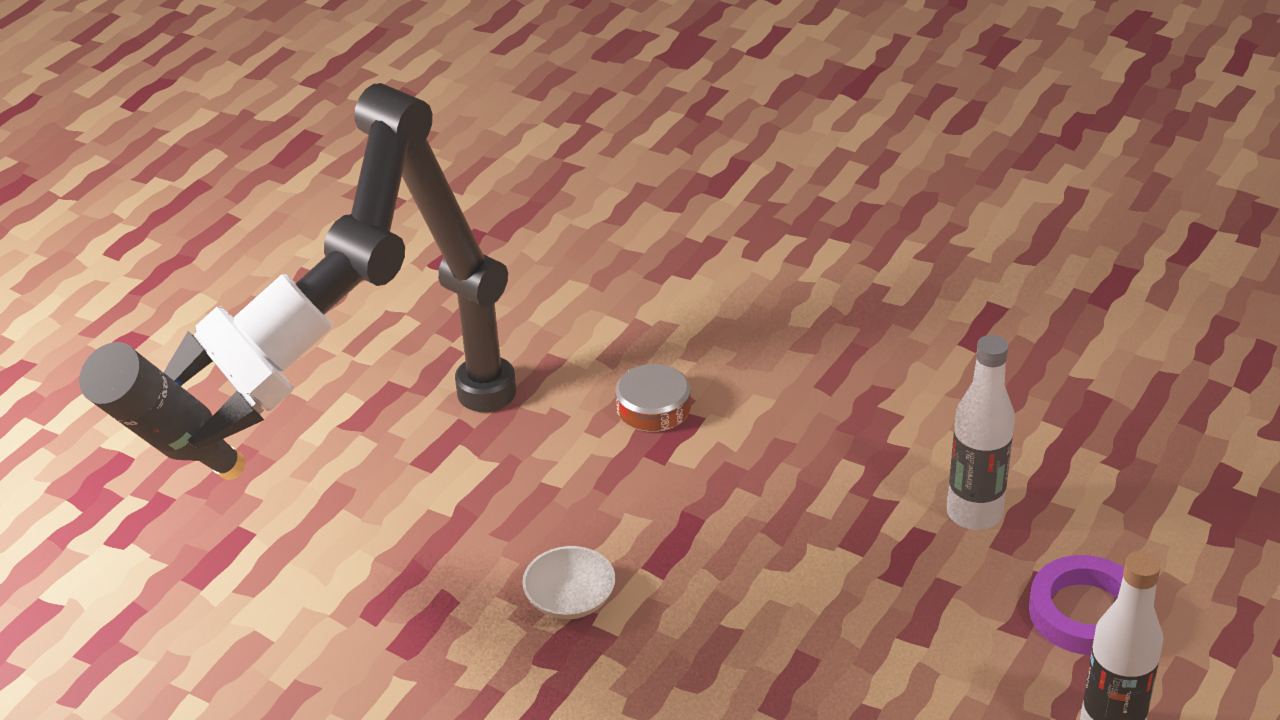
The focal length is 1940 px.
range to the bowl near <569, 582>: 201 centimetres
lens-to-bottle near <982, 442> distance: 197 centimetres
nearer of the surface at <964, 477> and the surface at <567, 236>: the surface at <964, 477>
the surface at <1235, 678> vs the can near <653, 397> farther: the can near <653, 397>
the surface at <960, 353> observed depth: 227 centimetres
the bottle near <982, 442> → the bowl near <569, 582> length: 45 centimetres
the surface at <166, 444> z distance from camera: 180 centimetres
depth reading for the surface at <308, 646>: 196 centimetres
